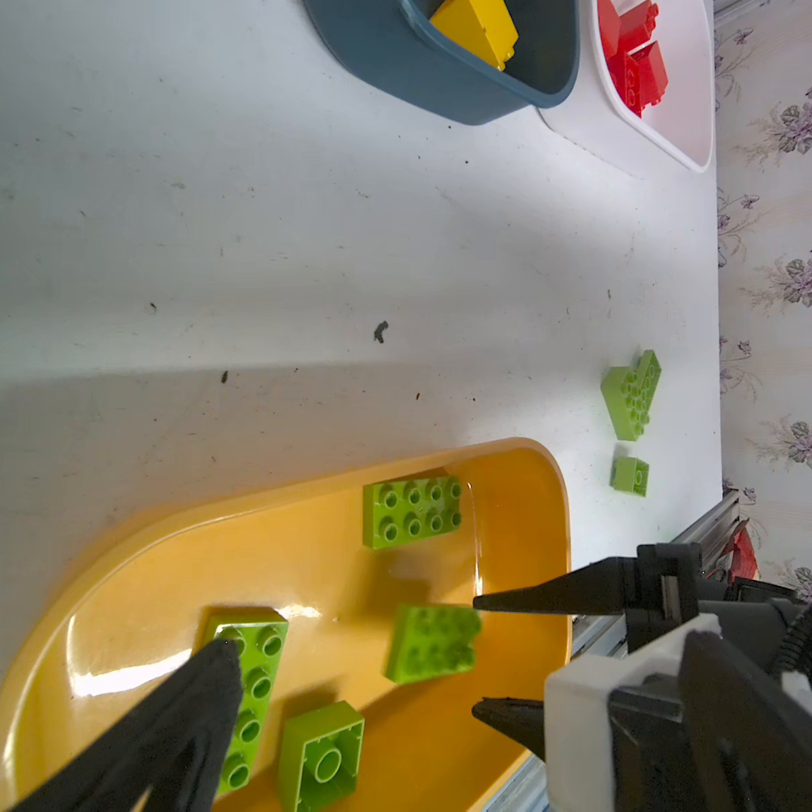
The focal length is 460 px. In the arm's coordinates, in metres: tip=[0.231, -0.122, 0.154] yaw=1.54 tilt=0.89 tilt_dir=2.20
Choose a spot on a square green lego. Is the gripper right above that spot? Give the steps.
Square green lego: at (322, 734)
Where the gripper would land: (236, 534)
Offset right in the image ~ 0.032 m
Offset up in the image ~ -0.087 m
Image right, in the arm's axes = (cos(yaw), sin(yaw)) = (cos(1.54), sin(1.54)) = (0.031, 1.000)
Image up, in the arm's axes = (-sin(yaw), cos(yaw)) = (-1.000, 0.031)
Move = offset right * image right + offset up * image up = 0.032 * (0.031, 1.000) + (-0.087) * (-1.000, 0.031) = (0.088, 0.029) m
Goal = tip + move = (0.231, -0.122) + (0.088, 0.029) = (0.319, -0.093) m
Distance to move = sqrt(0.088**2 + 0.029**2) = 0.093 m
Lined up (within 0.02 m)? 0.093 >= 0.02, so no
